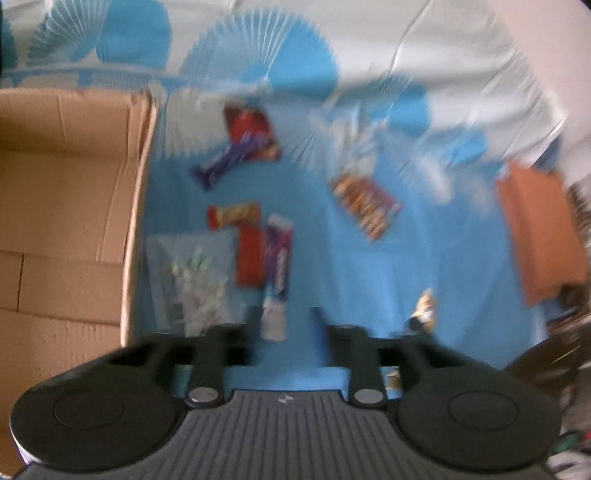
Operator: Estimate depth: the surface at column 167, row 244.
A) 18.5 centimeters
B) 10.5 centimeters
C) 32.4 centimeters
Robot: C
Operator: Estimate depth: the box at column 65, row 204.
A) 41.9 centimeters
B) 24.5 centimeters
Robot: B
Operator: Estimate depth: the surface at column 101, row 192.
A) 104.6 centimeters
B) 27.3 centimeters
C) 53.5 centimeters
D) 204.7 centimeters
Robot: B
